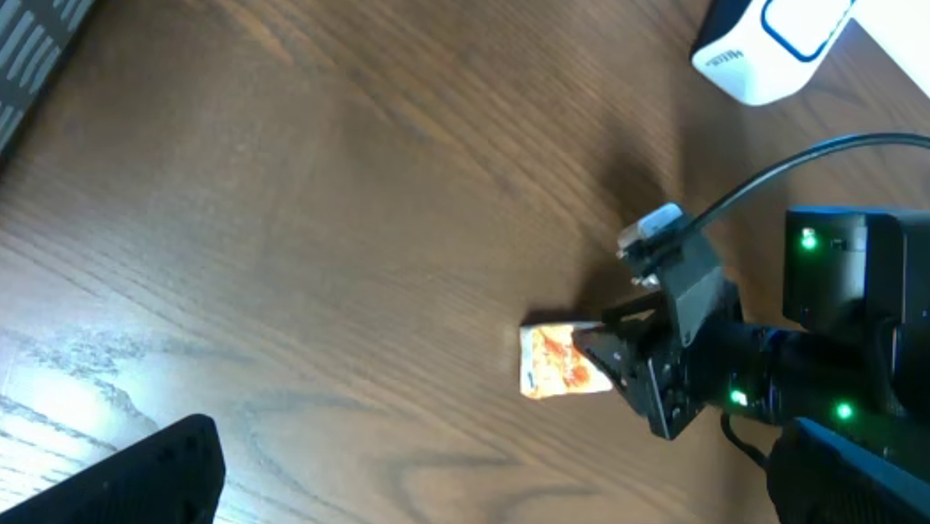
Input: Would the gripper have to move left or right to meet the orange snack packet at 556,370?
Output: right
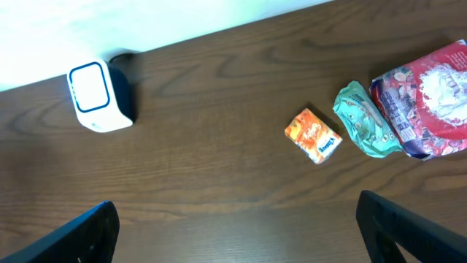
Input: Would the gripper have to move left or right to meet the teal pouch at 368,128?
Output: right
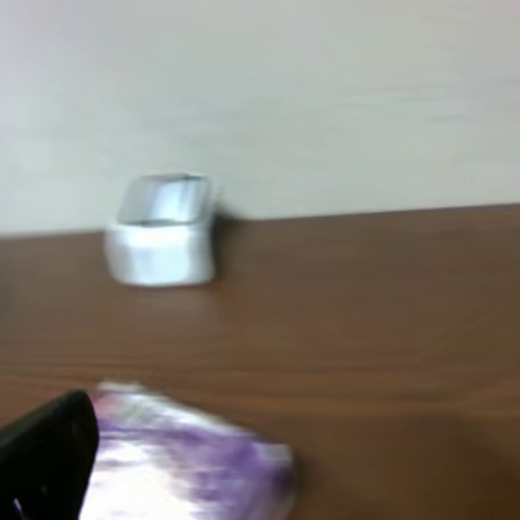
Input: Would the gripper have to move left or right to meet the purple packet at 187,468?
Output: left
